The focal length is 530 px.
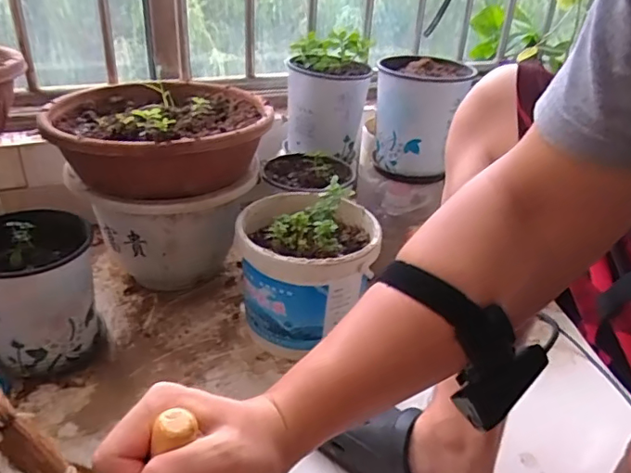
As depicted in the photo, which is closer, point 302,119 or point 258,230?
point 258,230

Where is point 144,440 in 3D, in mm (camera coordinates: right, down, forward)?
(-91, 108, 283)

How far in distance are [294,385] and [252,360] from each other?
0.441 meters

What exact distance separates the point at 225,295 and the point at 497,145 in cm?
52.7

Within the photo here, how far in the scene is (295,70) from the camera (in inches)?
38.21

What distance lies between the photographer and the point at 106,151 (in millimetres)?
677

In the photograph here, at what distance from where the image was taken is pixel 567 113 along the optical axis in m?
0.308

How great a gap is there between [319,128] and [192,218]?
0.307 m

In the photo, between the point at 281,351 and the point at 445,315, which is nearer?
the point at 445,315

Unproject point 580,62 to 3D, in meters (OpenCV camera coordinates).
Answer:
(0.149, -0.098, 0.300)

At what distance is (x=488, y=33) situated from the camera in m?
1.307

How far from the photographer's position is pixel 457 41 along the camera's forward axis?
1.313 m

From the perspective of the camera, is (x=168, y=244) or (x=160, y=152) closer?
(x=160, y=152)

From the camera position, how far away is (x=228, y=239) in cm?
89.0

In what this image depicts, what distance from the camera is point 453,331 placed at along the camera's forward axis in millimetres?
345

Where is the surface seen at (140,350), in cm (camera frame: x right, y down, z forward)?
(-25.6, 16.6, 78.2)

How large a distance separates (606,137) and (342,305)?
0.481 meters

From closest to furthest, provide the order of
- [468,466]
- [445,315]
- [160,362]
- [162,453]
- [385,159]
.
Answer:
1. [162,453]
2. [445,315]
3. [468,466]
4. [160,362]
5. [385,159]

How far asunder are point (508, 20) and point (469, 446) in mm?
1055

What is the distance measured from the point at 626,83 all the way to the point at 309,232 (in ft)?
1.713

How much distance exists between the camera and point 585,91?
29.6 cm

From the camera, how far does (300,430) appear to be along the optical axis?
326 mm

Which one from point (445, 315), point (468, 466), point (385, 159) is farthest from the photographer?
point (385, 159)
